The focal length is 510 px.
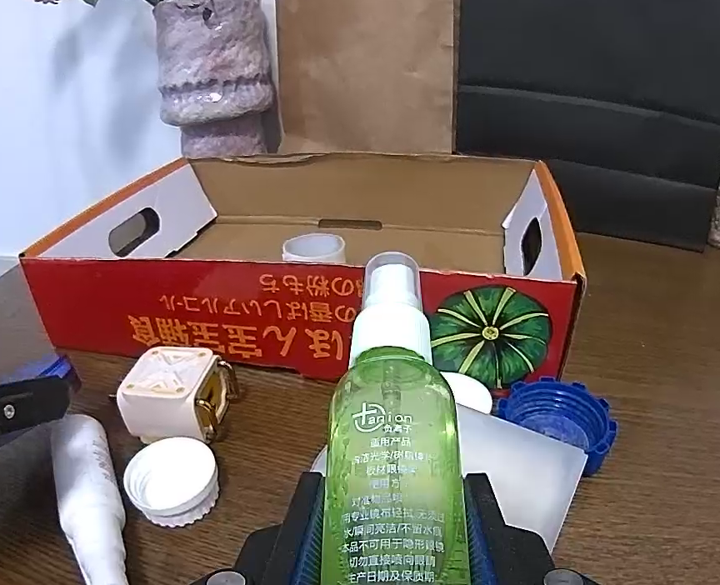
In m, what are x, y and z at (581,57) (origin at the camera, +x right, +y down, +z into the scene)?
(0.185, -0.209, 0.381)

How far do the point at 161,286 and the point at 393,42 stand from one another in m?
0.35

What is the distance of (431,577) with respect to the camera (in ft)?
0.27

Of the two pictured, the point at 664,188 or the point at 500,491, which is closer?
the point at 500,491

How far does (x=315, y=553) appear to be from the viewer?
90mm

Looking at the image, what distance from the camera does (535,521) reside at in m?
0.14

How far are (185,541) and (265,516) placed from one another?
3.4 cm

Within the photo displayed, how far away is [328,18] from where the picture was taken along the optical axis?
1.591ft

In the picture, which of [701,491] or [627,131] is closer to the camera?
[701,491]

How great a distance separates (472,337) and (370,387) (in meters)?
0.12

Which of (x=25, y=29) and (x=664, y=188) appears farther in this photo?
(x=25, y=29)

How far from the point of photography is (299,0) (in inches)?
19.45

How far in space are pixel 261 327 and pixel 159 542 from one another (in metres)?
0.12

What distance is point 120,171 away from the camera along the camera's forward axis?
0.72 m

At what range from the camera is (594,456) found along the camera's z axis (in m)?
0.18

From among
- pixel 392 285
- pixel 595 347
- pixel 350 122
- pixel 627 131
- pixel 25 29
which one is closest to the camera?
pixel 392 285

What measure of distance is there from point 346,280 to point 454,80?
0.33m

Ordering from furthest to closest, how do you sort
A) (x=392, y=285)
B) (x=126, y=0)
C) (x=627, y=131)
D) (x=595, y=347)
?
(x=126, y=0) → (x=627, y=131) → (x=595, y=347) → (x=392, y=285)

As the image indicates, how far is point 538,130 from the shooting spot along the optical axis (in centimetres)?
42.0

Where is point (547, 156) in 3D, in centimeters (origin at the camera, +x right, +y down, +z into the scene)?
(16.5, -12.6, 42.7)

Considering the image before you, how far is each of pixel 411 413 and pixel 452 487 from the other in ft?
0.06

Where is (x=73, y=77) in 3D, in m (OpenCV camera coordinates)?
(-0.452, -0.351, 0.669)

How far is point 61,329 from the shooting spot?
0.29m
